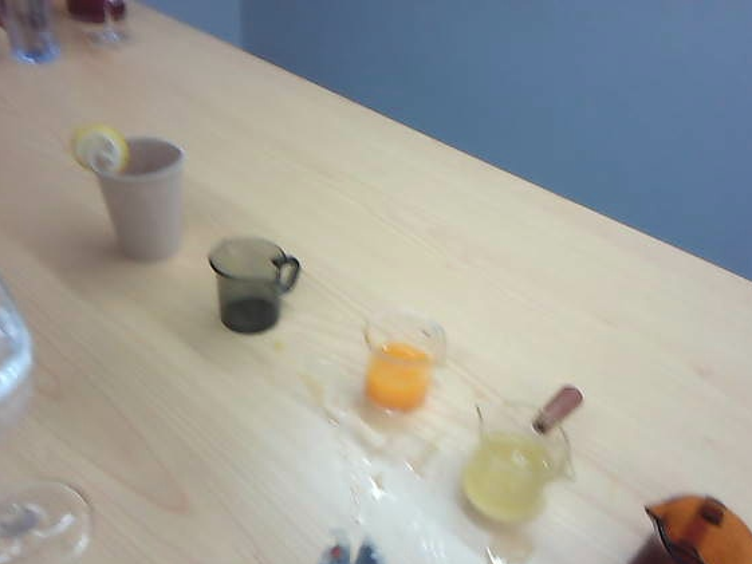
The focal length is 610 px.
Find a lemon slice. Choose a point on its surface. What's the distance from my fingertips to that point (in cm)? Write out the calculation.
Where the fingertips would meet: pixel (354, 556), depth ~ 9.6 cm
Lemon slice: pixel (101, 150), depth ~ 52.0 cm
Forward = object depth - fingertip depth = 52.0 - 9.6 = 42.4 cm
Right of the fingertips ~ -25.4 cm
Down from the fingertips ~ -18.1 cm
Straight-line distance = sqrt(forward**2 + right**2 + down**2) = sqrt(42.4**2 + (-25.4)**2 + (-18.1)**2) = 52.6 cm
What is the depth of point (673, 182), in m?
1.274
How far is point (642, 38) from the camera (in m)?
1.168
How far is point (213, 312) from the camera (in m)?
0.524
